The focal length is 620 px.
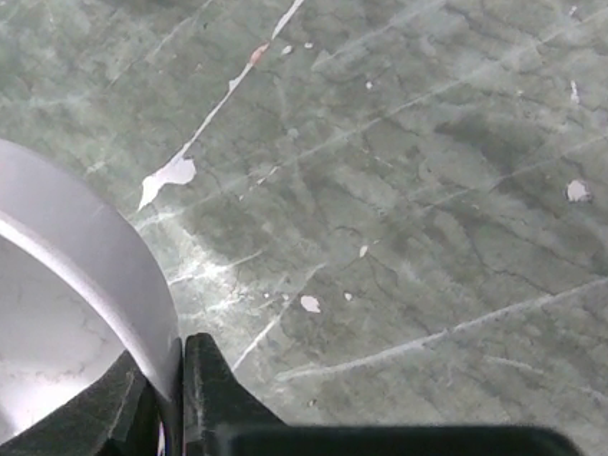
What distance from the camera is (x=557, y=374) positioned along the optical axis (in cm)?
20.6

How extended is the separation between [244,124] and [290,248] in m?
0.05

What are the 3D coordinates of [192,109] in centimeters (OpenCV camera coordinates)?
(-4.7, -4.9, 25.9)

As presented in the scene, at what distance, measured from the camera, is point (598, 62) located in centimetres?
20.3

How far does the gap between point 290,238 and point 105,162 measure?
99 millimetres

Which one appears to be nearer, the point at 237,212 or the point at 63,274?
the point at 63,274

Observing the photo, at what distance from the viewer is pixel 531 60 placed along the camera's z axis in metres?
0.21

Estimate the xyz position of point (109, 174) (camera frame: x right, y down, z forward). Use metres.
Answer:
(-0.089, -0.025, 0.277)

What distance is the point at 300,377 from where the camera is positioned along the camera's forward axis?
0.786 feet

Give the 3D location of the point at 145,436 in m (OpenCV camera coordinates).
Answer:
(-0.025, 0.033, 0.095)

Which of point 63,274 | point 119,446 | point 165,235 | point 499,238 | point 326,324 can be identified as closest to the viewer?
point 119,446

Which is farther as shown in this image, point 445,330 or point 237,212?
point 237,212

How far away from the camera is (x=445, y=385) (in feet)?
0.72

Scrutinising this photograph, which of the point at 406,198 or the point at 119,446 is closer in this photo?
the point at 119,446

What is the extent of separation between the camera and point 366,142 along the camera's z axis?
23.0 cm

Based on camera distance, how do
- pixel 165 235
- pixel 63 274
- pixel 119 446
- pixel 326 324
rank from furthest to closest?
pixel 165 235, pixel 326 324, pixel 63 274, pixel 119 446

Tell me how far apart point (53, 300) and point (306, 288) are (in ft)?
0.36

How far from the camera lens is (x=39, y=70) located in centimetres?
29.5

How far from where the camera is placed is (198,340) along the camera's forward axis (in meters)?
0.13

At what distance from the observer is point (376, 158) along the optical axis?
0.23m

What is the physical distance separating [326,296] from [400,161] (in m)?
0.06

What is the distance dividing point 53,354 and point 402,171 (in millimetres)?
132

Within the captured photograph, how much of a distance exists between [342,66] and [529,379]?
4.88 inches
